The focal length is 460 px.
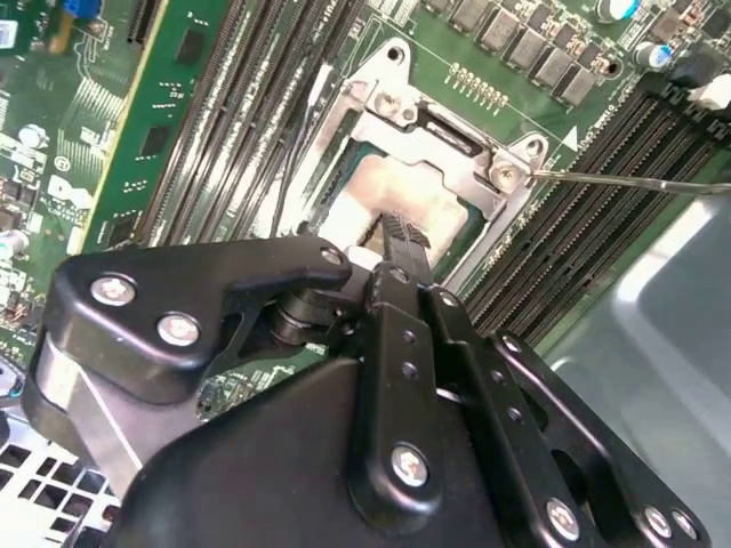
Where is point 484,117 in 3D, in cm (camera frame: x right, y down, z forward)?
(4.0, -5.1, 14.9)

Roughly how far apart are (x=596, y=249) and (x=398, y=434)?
0.137 meters

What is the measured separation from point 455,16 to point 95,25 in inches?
4.26

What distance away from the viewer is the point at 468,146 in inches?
5.89

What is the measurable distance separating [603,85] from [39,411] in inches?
6.71

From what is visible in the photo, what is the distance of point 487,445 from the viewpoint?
78 millimetres

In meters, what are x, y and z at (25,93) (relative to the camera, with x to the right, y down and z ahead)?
(-0.109, -0.058, 0.145)

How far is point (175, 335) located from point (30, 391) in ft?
0.100

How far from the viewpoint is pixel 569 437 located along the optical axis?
0.322ft

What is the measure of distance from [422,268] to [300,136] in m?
0.060

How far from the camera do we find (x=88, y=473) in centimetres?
23.7

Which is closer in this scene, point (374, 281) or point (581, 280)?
point (374, 281)

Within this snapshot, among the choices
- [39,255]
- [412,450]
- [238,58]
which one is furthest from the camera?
[39,255]

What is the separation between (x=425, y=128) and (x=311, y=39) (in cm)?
4.4

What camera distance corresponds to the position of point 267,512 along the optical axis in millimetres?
54

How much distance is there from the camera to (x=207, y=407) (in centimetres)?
20.6

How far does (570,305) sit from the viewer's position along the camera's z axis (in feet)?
0.598

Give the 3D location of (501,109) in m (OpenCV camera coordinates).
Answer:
(0.045, -0.053, 0.148)

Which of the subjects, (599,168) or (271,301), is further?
(599,168)

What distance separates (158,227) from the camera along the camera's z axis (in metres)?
0.163

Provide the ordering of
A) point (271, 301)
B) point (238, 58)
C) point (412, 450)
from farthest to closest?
point (238, 58) > point (271, 301) > point (412, 450)

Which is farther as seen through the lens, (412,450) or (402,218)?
(402,218)

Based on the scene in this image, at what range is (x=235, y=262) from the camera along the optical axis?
0.091 m
